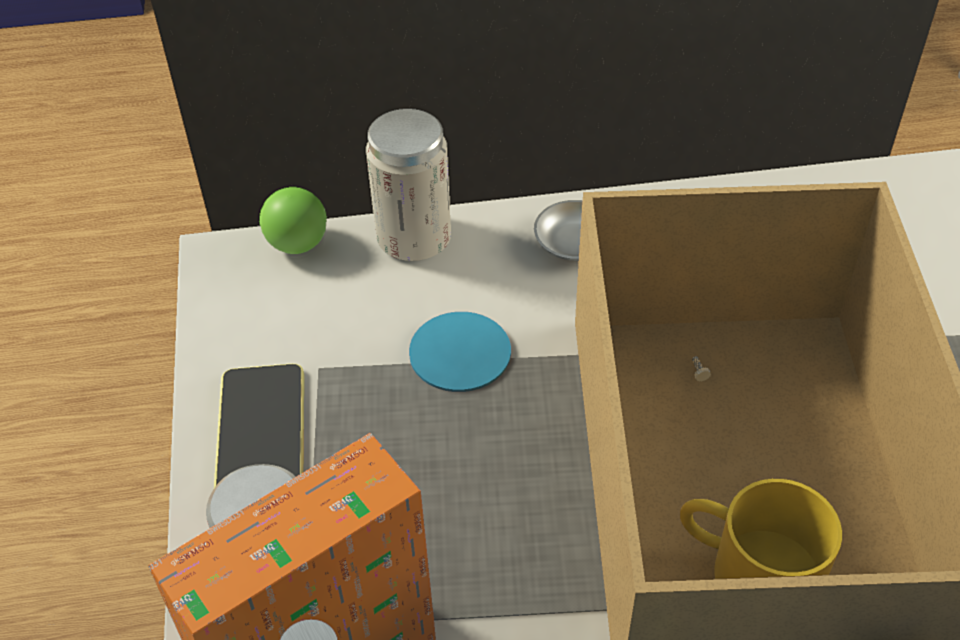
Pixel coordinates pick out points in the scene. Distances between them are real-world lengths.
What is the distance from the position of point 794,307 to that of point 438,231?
352mm

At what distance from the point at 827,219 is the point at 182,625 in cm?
63.8

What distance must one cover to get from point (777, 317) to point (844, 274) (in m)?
0.08

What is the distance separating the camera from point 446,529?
984mm

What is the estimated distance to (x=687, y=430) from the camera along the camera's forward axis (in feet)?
3.43

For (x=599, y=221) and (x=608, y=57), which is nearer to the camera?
(x=599, y=221)

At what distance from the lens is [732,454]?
102.8cm

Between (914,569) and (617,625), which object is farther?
(914,569)

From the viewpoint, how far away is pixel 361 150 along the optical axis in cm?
147.9

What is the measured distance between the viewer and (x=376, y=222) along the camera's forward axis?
1179 mm

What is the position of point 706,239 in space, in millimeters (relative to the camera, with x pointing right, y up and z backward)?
(201, 71, -1046)

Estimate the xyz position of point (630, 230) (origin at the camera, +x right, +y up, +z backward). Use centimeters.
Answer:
(13.2, 7.9, -103.5)

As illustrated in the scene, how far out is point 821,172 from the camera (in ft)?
4.18

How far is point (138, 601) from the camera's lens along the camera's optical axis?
167.5 centimetres

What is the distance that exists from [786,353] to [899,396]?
14.3 cm

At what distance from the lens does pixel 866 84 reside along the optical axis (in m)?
1.52

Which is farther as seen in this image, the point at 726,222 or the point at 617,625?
the point at 726,222
